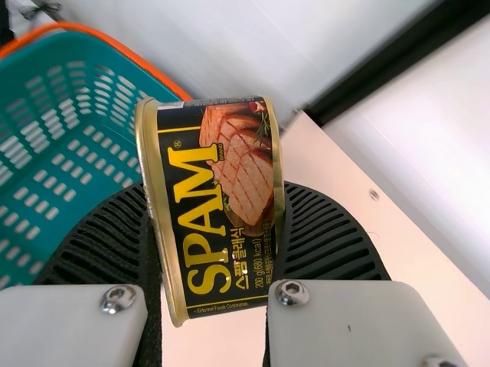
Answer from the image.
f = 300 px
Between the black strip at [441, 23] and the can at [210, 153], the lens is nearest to the can.
